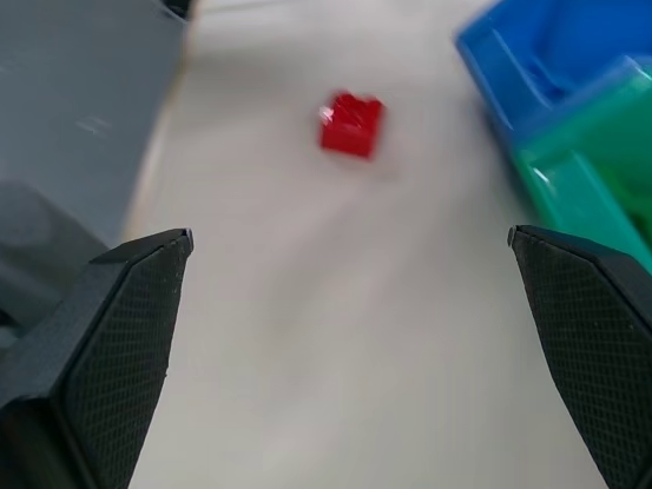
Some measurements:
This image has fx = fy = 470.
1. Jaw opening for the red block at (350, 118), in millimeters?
34 mm
